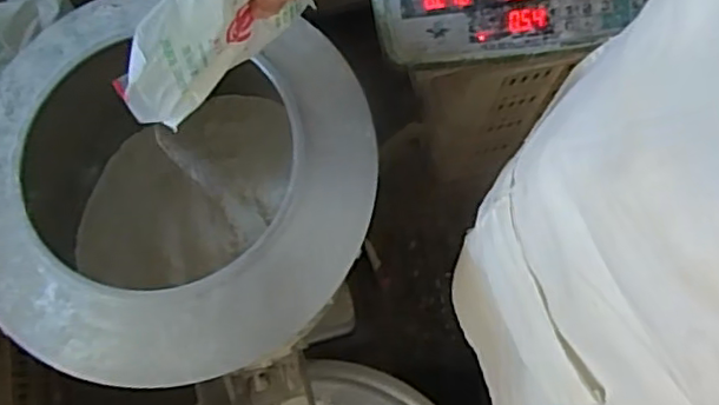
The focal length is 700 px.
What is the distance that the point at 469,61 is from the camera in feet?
2.423

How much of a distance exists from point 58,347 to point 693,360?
459mm

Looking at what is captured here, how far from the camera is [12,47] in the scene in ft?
2.243

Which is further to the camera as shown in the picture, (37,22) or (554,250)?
(37,22)

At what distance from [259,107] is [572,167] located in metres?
0.553

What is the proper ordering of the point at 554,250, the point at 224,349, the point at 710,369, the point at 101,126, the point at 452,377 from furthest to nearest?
the point at 452,377, the point at 101,126, the point at 224,349, the point at 554,250, the point at 710,369

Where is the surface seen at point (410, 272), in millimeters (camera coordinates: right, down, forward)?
(93, 125, 1294)

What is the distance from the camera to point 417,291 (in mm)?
1286

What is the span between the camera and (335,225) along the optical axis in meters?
0.582

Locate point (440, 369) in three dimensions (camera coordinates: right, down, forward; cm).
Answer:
(14.0, 28.5, 124.8)

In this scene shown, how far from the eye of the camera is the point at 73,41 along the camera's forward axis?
0.609m

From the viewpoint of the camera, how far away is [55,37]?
0.615 metres

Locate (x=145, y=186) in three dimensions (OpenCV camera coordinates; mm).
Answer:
(-242, -19, 791)

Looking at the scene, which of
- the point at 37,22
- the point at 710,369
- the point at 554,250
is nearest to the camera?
the point at 710,369

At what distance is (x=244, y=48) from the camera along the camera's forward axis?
51.9 centimetres

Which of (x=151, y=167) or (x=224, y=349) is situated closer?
(x=224, y=349)

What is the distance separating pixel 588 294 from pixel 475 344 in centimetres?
43.5

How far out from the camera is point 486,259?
0.589m

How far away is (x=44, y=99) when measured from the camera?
23.02 inches

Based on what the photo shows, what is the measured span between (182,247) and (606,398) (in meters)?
0.487

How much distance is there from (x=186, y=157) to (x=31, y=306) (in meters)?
0.166

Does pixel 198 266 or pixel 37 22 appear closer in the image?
pixel 37 22

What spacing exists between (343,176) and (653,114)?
34.3 cm
